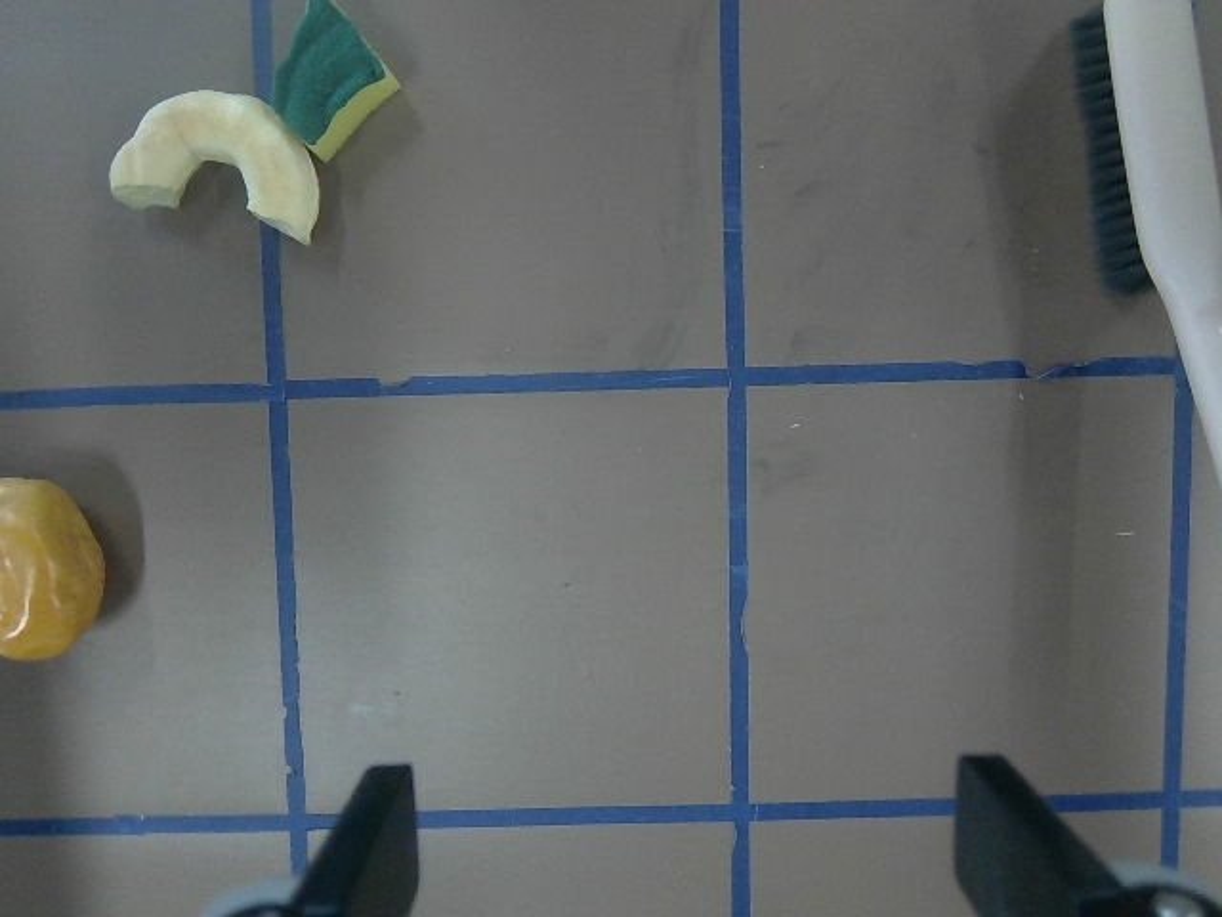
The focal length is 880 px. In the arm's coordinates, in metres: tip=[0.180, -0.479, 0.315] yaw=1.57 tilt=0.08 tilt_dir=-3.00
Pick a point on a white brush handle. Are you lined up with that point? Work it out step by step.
White brush handle: at (1152, 33)
Where the gripper would land: (647, 558)
Error right in the image ≈ 0.237 m
Error up in the image ≈ 0.248 m
Image right, in the arm's axes = (cos(yaw), sin(yaw)) = (cos(1.57), sin(1.57)) = (0.001, 1.000)
Image up, in the arm's axes = (-sin(yaw), cos(yaw)) = (-1.000, 0.001)
Move = error right × image right + error up × image up = 0.237 × (0.001, 1.000) + 0.248 × (-1.000, 0.001) = (-0.248, 0.237) m
Target = tip + move = (0.180, -0.479) + (-0.248, 0.237) = (-0.068, -0.242) m
Distance to move = √((-0.248)² + 0.237²) = 0.343 m
Lined up (within 0.02 m)? 0.343 ≥ 0.02, so no
